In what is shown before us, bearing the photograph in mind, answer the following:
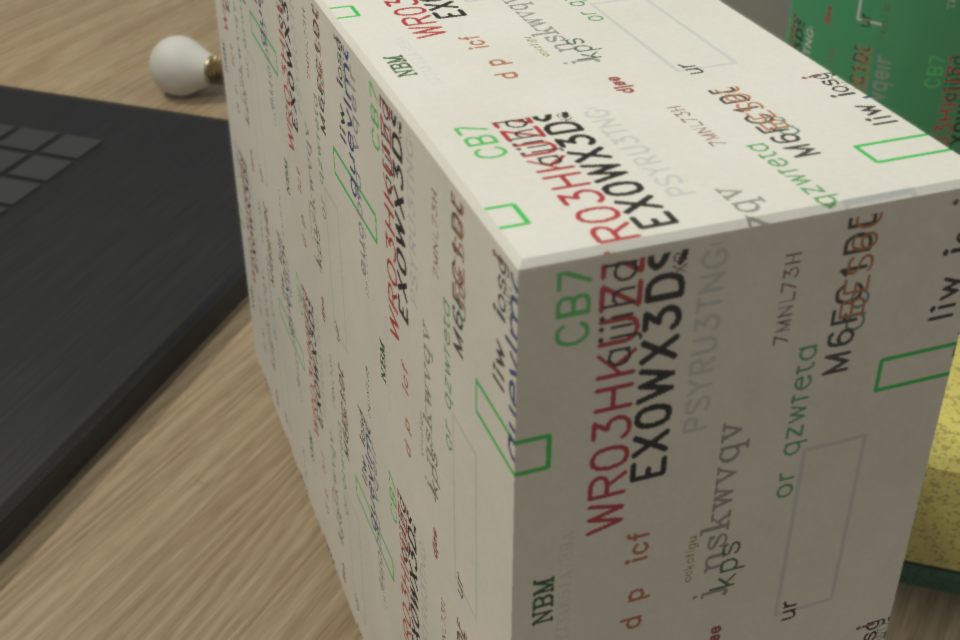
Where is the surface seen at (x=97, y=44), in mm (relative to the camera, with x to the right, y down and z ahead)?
(-178, -128, 593)

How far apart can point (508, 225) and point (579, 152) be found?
0.82 inches

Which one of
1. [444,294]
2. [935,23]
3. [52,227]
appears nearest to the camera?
[444,294]

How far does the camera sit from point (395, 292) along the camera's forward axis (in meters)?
0.190

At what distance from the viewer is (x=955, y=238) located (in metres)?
0.154

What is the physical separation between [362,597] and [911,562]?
5.03 inches

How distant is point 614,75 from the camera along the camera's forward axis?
17.7cm

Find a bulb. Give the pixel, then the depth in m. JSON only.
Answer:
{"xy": [184, 66], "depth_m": 0.526}

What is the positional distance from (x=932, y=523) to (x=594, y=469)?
16.2cm

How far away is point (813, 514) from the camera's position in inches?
6.78

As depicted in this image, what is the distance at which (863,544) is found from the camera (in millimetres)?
180

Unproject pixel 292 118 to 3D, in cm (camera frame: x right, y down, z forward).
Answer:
(-3.6, -3.9, 24.5)

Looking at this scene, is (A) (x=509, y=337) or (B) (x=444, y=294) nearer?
(A) (x=509, y=337)

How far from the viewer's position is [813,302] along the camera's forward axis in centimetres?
15.2

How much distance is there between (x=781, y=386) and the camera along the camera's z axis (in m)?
0.157

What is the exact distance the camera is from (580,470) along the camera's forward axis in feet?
0.501

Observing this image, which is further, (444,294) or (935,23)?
(935,23)

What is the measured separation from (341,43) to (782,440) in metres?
0.088
